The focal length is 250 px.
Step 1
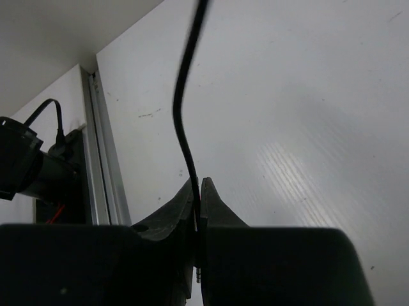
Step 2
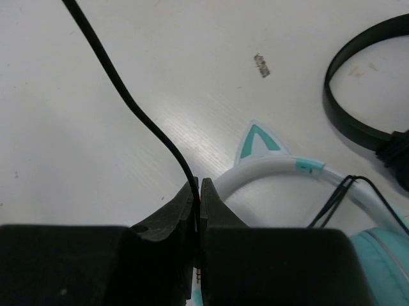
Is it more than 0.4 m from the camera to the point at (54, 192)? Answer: no
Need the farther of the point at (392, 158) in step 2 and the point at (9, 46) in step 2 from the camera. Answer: the point at (9, 46) in step 2
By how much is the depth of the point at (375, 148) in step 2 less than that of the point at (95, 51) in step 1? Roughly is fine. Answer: 0.32 m
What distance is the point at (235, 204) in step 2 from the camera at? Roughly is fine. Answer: 0.25 m
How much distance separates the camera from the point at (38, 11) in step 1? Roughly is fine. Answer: 0.44 m
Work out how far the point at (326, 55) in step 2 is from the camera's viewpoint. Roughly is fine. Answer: 0.27 m
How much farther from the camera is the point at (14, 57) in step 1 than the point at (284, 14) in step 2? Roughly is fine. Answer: 0.19 m
